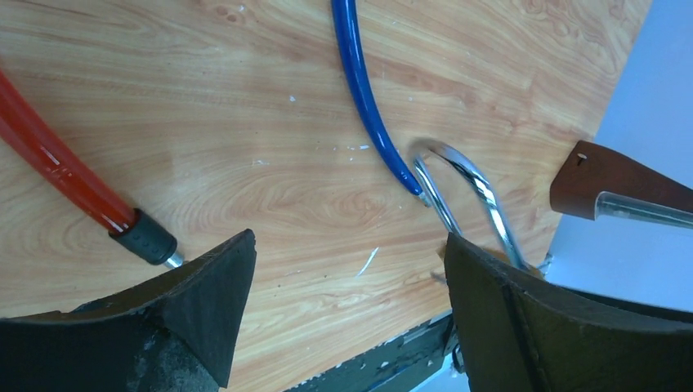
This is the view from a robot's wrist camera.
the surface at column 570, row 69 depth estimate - 18 in.
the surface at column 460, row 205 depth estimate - 15 in.
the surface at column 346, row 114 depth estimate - 9 in.
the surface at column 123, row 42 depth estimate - 5 in.
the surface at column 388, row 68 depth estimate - 9 in.
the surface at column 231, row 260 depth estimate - 5 in.
